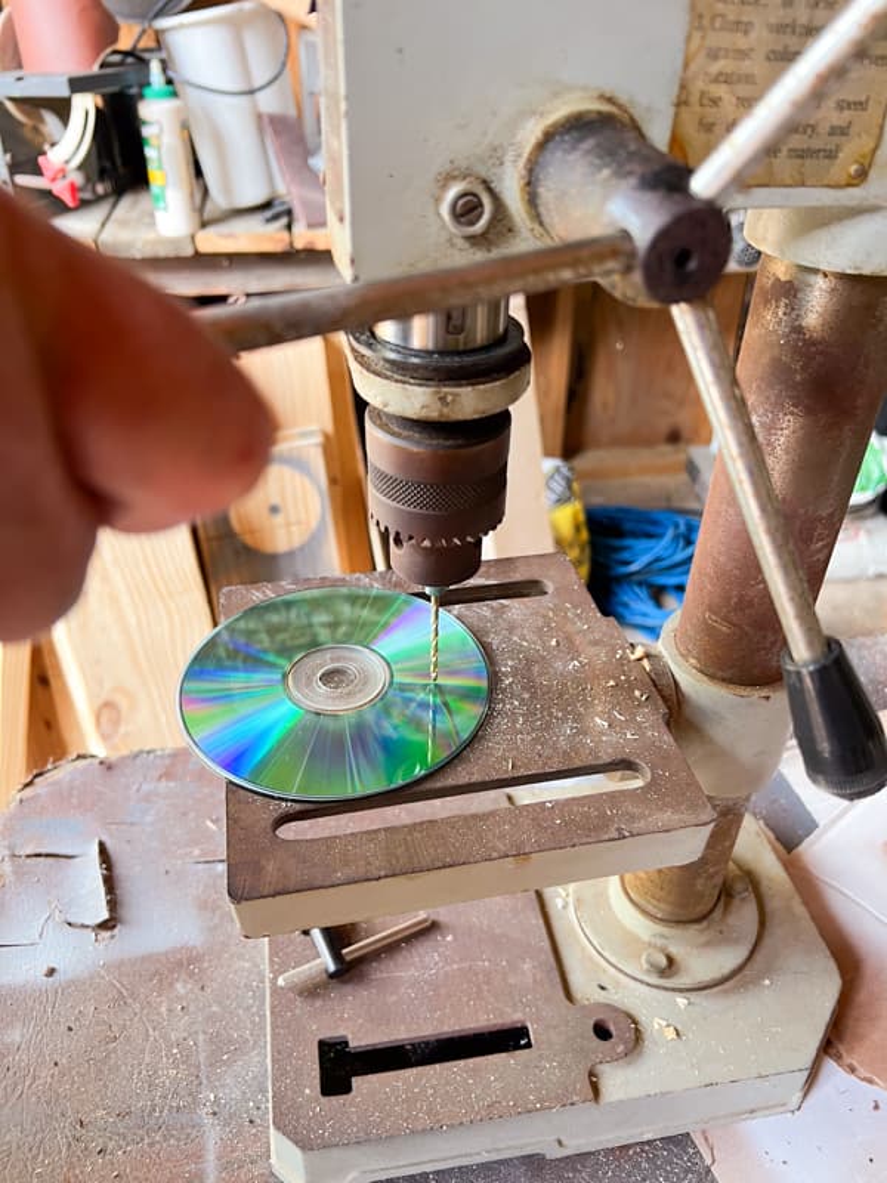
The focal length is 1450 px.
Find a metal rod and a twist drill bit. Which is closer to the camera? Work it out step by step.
Metal rod: pixel (413, 293), depth ≈ 39.4 cm
Twist drill bit: pixel (435, 632), depth ≈ 57.6 cm
Depths: 39.4 < 57.6
Answer: metal rod
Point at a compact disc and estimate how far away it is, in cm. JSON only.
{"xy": [333, 694], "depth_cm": 58.3}
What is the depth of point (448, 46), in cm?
43.0
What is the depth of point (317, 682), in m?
0.588
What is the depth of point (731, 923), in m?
0.671
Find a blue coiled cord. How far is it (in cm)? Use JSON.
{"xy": [640, 562], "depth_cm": 129.9}
